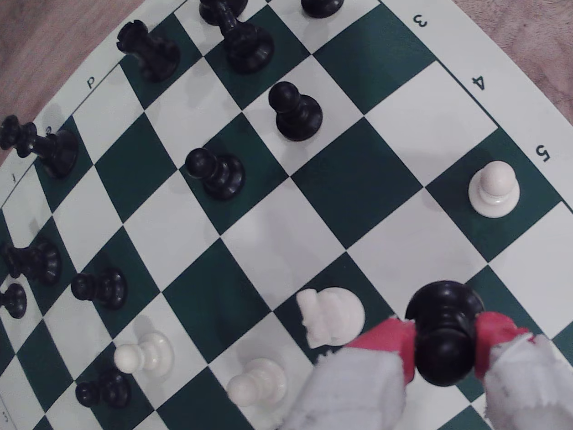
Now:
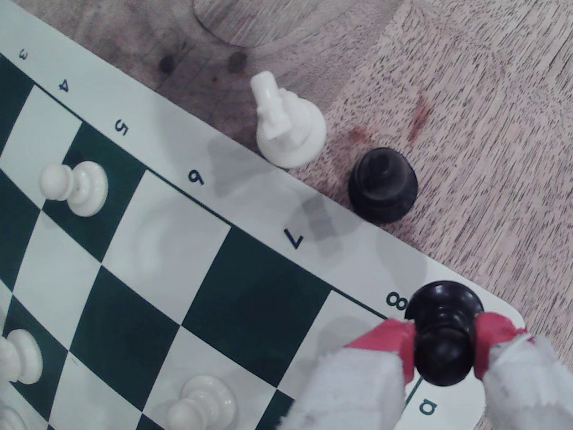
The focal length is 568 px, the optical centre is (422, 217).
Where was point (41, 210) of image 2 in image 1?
[424, 188]
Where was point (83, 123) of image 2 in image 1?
[499, 130]
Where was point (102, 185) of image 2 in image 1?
[516, 197]
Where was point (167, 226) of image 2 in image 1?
[569, 256]
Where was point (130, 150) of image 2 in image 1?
[548, 177]
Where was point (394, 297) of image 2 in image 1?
out of view
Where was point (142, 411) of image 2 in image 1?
[475, 401]
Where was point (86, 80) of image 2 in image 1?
[508, 90]
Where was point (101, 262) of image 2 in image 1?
[488, 262]
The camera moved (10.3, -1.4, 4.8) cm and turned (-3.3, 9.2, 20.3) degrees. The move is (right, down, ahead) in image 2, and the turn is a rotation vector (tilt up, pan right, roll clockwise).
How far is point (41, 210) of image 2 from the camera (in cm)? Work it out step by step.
In image 1: (424, 188)
Lens distortion: too large to triangulate
Depth: about 16.1 cm
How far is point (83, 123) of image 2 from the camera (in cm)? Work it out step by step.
In image 1: (499, 130)
Lens distortion: too large to triangulate
Depth: about 16.5 cm
